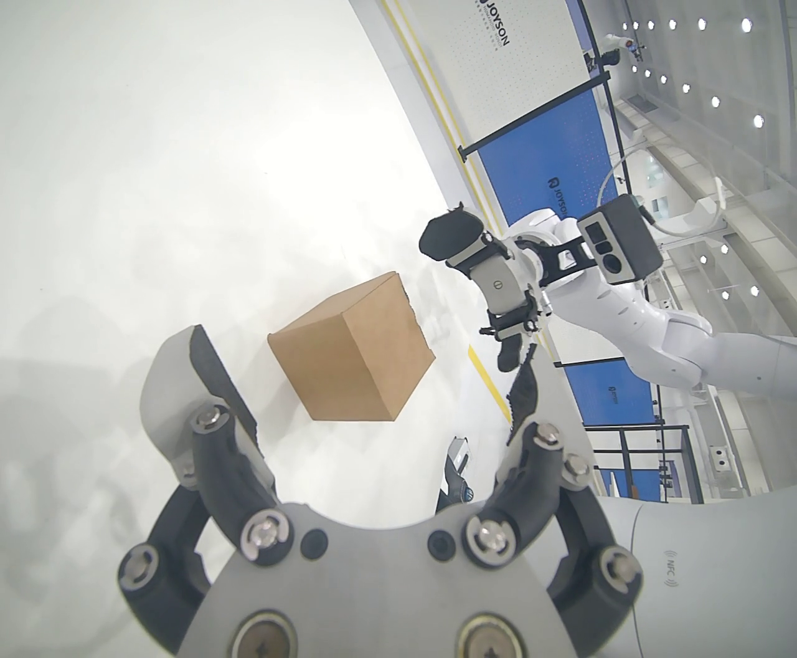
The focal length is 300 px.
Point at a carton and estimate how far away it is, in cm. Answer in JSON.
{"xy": [353, 349], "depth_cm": 18.4}
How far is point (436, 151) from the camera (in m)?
2.340
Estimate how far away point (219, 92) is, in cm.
22.4
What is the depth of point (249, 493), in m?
0.063
